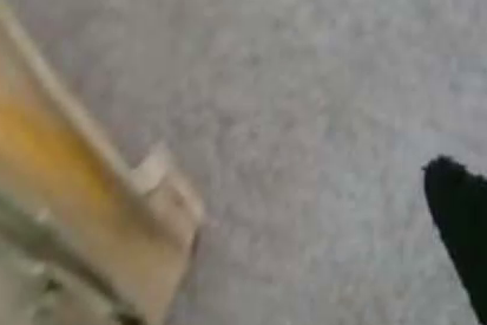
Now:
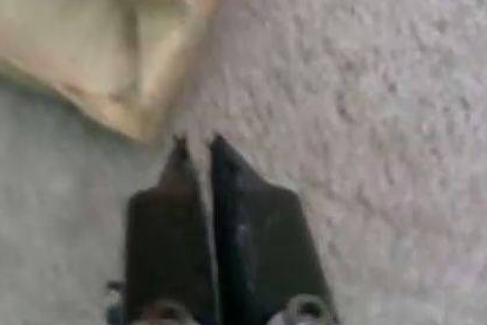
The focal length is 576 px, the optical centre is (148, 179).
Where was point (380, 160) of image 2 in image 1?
[243, 186]
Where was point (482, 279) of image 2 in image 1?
[305, 270]
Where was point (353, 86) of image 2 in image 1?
[227, 135]
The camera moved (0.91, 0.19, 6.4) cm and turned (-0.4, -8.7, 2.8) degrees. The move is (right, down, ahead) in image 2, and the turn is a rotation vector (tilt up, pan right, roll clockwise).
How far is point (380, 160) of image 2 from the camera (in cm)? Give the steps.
In image 1: (243, 186)
Lens distortion: small
Without the rotation = (243, 186) rotated by (0.4, 8.7, -2.8) degrees = (336, 175)
Shift in x = 336 - 380 = -44 px
Pixels from centre = 336 - 148 = 188 px
Depth = (focal length * move right - pixels from centre * move ahead) / shift = (576 * 0.91 - 188 * 6.4) / (-44) = (524.16 - 1203.2) / (-44) = -679.04 / (-44) = 15.4 cm
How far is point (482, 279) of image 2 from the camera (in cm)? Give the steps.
In image 1: (305, 270)
Lens distortion: small, but non-square pixels can throw off triangulation
Depth by eye: about 14.7 cm
